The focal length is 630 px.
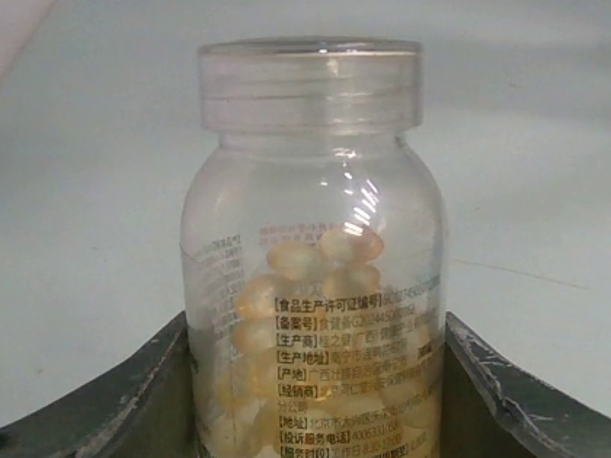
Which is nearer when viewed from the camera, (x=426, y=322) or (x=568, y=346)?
(x=426, y=322)

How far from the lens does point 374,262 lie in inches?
3.95

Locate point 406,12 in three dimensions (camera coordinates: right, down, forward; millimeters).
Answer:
(88, -186, 541)

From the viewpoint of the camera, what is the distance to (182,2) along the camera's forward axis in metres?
0.651

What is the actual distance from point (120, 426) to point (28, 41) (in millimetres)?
716

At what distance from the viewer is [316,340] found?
0.101 metres

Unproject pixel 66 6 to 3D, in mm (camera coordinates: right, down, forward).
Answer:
(-266, -247, 713)

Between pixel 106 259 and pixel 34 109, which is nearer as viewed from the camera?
pixel 106 259

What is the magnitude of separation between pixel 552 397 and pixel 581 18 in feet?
1.525

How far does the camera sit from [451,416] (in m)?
0.115

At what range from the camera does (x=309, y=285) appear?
0.100 m

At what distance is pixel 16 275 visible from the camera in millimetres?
525

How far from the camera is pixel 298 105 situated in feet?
0.317

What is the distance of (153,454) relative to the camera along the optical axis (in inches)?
3.77

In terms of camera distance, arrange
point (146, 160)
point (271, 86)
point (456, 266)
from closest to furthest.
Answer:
point (271, 86) → point (456, 266) → point (146, 160)

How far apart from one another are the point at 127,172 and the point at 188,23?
7.02 inches

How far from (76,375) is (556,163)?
37.0 cm

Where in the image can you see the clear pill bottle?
(316, 175)
